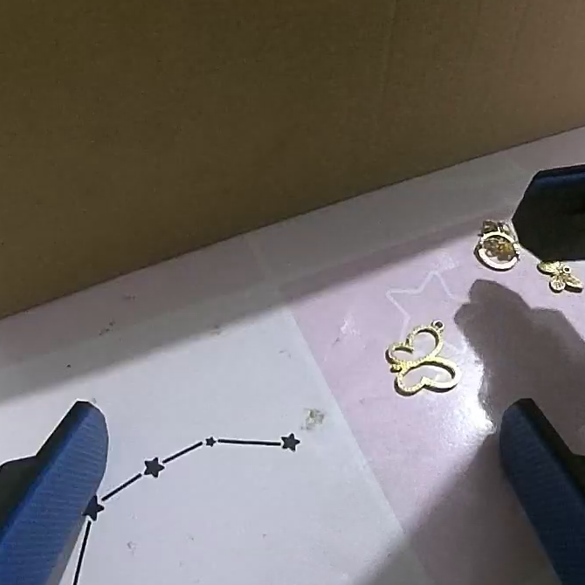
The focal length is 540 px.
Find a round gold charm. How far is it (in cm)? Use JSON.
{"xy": [498, 245], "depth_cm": 15.9}
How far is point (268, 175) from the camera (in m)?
0.147
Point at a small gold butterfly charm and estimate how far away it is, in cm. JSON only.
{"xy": [561, 276], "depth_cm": 15.1}
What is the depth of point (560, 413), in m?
0.124
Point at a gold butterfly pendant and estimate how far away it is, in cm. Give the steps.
Pixel: (422, 359)
Endpoints: (390, 371), (446, 354)
Size in the image = √((446 - 390)² + (371 - 354)²) = 59 px
Actual size ≈ 1.5 cm
Distance from the camera = focal length × actual size / size in the image = 540 × 1.5 / 59 = 13.7 cm
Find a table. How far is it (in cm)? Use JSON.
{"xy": [215, 584], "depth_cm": 10.0}
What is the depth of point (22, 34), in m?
0.087
